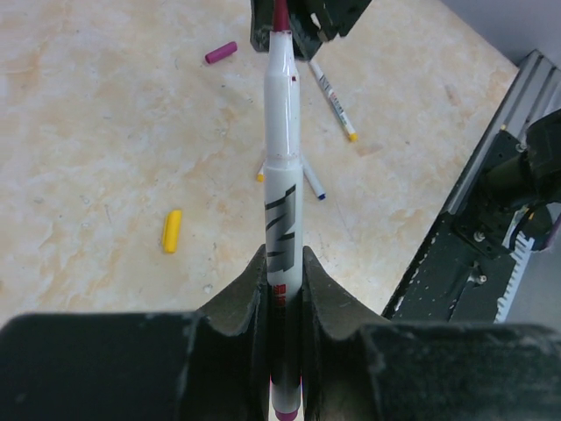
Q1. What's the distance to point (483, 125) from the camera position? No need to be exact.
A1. 51 cm

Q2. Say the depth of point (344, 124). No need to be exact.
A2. 43 cm

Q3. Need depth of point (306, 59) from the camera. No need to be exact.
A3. 25 cm

